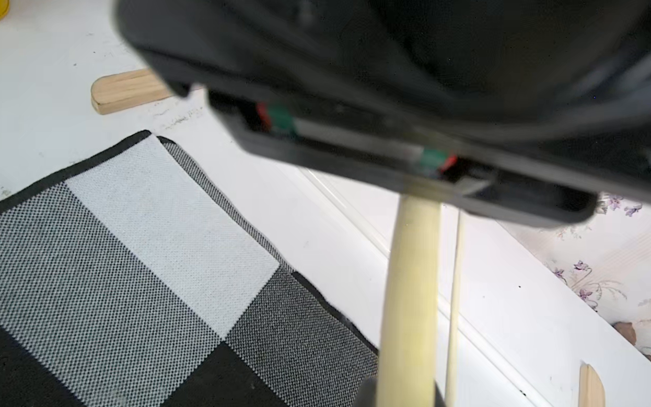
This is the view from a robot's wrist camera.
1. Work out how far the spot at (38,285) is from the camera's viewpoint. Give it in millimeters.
261 mm
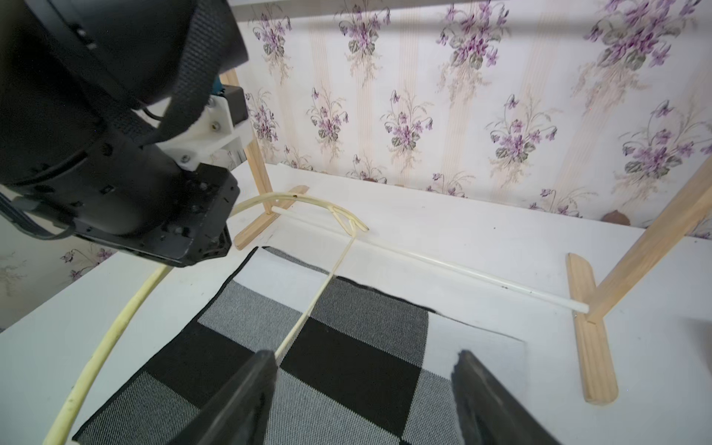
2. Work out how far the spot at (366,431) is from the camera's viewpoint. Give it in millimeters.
271 mm
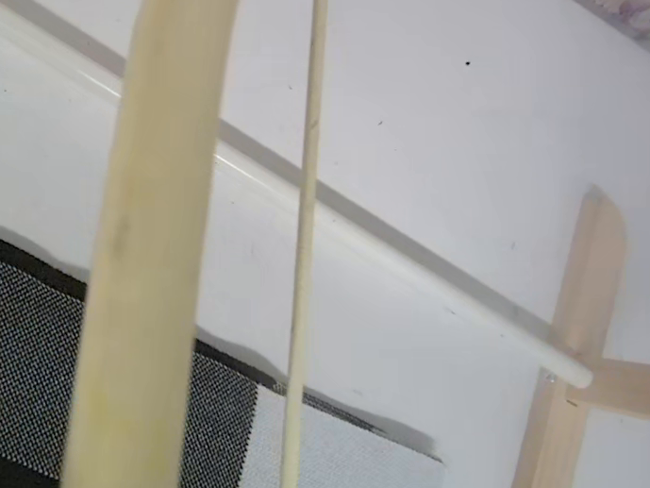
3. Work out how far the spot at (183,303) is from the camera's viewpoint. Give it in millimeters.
68 mm
